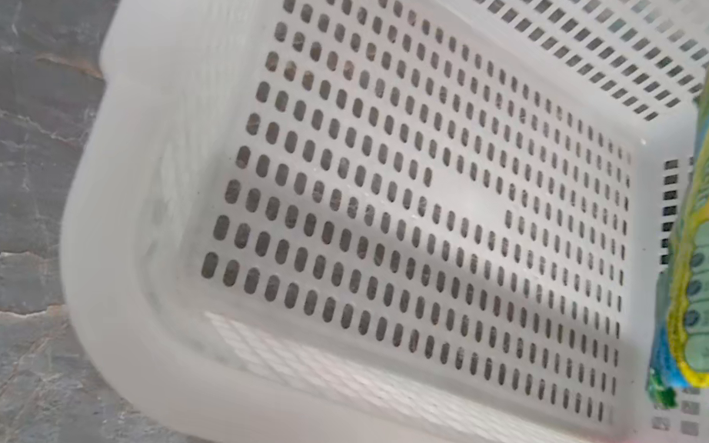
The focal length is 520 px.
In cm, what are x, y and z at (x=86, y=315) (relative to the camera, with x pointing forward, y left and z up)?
(9.6, 5.3, -1.7)

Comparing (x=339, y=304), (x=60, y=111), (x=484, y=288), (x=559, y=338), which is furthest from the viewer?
(x=559, y=338)

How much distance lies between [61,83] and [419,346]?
19.4 cm

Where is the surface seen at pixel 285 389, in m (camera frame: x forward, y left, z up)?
(0.116, 0.016, -0.036)

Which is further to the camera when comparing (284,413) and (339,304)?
(339,304)

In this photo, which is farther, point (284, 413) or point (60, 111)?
point (60, 111)

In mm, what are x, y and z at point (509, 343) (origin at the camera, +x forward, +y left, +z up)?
(289, -83, -63)

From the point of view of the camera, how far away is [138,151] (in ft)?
0.35

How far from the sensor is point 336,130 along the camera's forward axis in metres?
0.26

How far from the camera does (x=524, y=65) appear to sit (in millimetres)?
344

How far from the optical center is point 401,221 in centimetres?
27.0

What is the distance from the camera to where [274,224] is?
0.23 meters

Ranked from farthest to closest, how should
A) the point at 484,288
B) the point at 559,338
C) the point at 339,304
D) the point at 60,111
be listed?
the point at 559,338 → the point at 484,288 → the point at 339,304 → the point at 60,111

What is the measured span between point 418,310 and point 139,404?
0.18 metres

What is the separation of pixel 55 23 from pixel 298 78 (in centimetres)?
10.7

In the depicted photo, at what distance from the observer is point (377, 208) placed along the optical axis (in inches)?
10.32

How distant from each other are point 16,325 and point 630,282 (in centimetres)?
34.9

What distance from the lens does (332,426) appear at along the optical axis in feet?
0.39

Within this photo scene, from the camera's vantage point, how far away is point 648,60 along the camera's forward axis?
33.1 centimetres

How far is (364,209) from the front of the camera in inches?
10.16

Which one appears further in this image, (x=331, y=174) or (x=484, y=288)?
(x=484, y=288)

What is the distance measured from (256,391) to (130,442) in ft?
0.34
